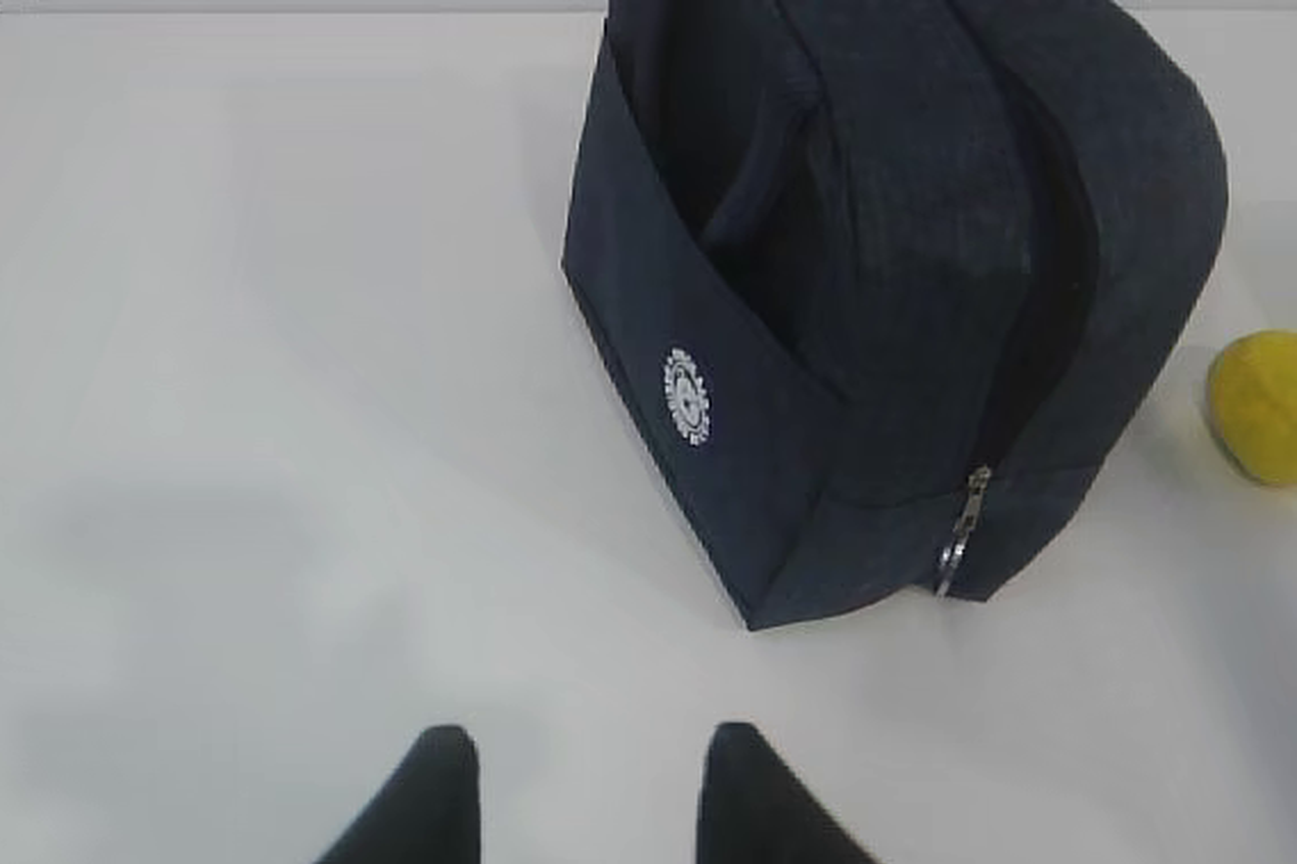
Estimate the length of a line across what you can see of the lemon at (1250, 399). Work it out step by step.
Physical size ≈ 5.4 cm
Edge pixels: (1250, 333), (1250, 479)
Apparent size = 479 − 333 = 146 px
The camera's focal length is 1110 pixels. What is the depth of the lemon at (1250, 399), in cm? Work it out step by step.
Distance from the camera = focal length × physical size ÷ apparent size = 1110 × 5.4 ÷ 146 = 41.1 cm
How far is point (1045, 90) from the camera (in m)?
0.27
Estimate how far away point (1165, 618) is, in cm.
39.3
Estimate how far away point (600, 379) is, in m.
0.44
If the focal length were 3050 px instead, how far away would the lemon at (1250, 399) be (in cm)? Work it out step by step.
Distance from the camera = focal length × physical size ÷ apparent size = 3050 × 5.4 ÷ 146 = 112.8 cm
